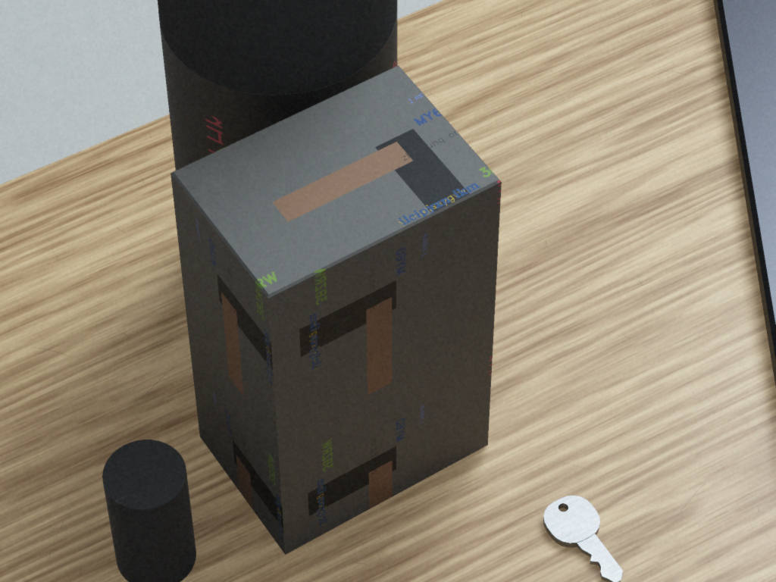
1. What is the distance between the camera and the box at pixel (340, 304), in cm?
83.7 cm
2. Work out whether the key at pixel (580, 533) or point (524, 37) is the more distant one.
point (524, 37)
3. Give me the depth of point (720, 17). Answer in cm.
109.8 cm
4. I'd like the distance from the camera to point (4, 15). Answer in cm.
232.7 cm
5. Can you tell how far the cylinder at pixel (150, 512) is from the camera, in cm?
88.5 cm
